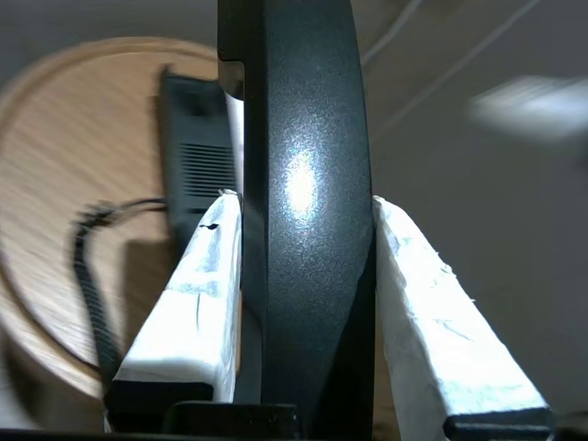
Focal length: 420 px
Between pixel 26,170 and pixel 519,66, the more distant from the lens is pixel 519,66.
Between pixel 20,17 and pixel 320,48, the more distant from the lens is pixel 20,17.
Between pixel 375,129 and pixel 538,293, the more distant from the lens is pixel 375,129.
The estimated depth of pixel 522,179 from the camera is 0.90 m.
